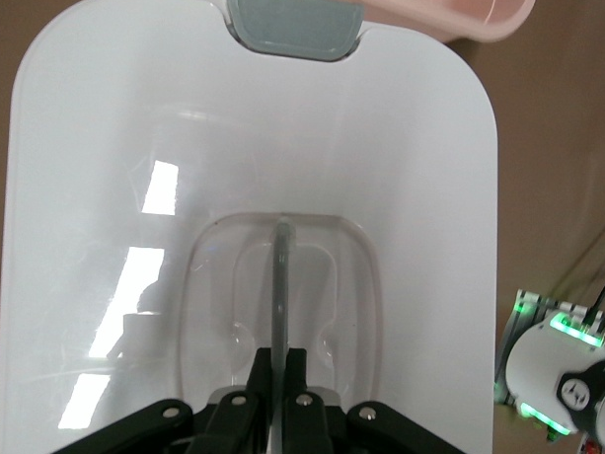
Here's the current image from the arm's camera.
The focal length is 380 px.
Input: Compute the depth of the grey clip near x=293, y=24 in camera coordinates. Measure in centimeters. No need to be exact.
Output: 18cm
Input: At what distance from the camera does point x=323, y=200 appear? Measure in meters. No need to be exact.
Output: 0.20m
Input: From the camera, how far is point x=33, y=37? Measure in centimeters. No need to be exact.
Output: 38cm
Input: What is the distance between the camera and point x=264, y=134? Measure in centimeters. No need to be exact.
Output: 19cm
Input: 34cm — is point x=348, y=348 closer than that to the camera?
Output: yes
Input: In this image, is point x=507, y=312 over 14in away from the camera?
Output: yes
